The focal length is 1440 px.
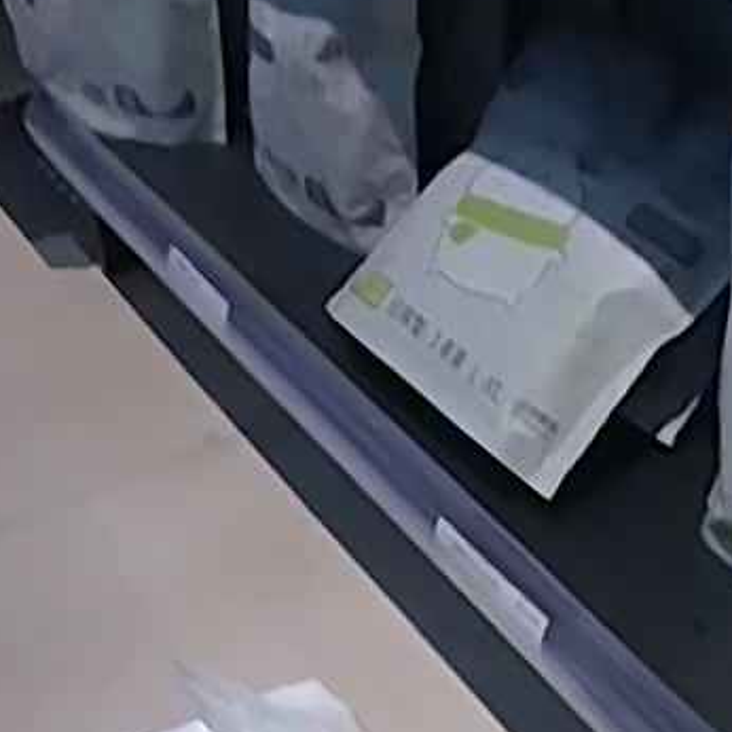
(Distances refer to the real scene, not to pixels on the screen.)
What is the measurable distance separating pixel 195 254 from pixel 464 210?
23.3 centimetres

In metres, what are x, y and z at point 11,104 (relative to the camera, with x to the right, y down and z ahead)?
(-0.295, -0.217, 1.206)

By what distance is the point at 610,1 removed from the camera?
0.852 metres

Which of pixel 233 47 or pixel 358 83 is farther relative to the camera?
pixel 233 47

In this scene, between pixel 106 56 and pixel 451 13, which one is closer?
pixel 451 13

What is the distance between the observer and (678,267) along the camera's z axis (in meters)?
0.688

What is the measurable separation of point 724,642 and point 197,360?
0.545 metres

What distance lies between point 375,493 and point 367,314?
100mm

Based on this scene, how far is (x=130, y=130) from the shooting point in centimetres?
108.0

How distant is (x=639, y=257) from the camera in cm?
69.1

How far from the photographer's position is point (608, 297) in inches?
27.36

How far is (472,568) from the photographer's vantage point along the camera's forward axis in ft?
2.294

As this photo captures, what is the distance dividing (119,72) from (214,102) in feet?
0.253

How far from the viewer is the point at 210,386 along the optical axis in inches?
41.98

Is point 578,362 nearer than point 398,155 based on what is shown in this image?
Yes

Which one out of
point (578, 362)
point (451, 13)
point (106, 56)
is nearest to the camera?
point (578, 362)

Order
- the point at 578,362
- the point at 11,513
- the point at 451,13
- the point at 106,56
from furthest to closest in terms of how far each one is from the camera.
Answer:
1. the point at 106,56
2. the point at 11,513
3. the point at 451,13
4. the point at 578,362

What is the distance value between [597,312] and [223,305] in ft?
1.005

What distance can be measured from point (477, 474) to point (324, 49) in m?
0.313

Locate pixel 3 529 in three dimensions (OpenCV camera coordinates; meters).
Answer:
(-0.236, 0.107, 0.928)

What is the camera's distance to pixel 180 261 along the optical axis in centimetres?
95.9

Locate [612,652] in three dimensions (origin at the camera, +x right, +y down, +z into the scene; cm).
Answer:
(11.0, 12.7, 63.4)

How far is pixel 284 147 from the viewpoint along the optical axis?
3.160 ft
